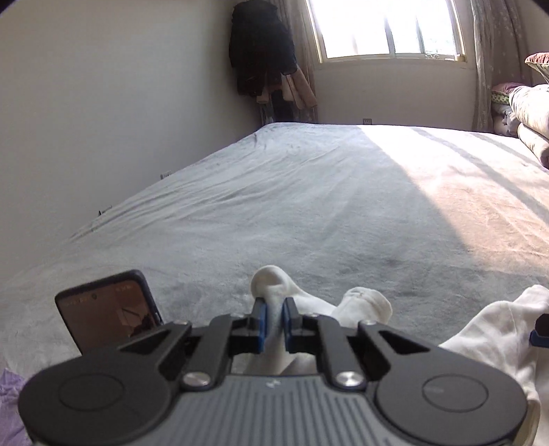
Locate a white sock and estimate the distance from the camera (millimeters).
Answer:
[272,289], 158 millimeters

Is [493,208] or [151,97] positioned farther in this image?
[151,97]

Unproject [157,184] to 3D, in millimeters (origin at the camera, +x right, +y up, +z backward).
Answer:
(-431, 147, -894)

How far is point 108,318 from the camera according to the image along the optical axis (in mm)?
139

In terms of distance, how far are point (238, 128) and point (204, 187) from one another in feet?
5.448

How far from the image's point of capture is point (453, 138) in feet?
2.890

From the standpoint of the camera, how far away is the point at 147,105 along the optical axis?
1398 mm

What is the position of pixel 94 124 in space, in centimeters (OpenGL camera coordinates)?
(-98.4, 56.0, -111.0)

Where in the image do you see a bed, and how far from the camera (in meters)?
[311,212], 0.491 meters

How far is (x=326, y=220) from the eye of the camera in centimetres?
45.6

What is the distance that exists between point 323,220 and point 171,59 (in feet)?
5.726

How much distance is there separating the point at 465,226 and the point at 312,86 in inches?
88.98

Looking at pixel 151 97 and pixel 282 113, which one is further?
pixel 282 113

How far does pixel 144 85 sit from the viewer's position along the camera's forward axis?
134.1cm

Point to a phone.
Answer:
[108,315]

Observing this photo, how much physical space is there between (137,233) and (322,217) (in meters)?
0.423

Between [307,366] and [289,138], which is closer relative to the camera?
[307,366]

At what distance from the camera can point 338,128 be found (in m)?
1.288

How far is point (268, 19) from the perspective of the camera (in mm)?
1793

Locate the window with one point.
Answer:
[385, 27]

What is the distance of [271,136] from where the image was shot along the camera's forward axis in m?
1.295
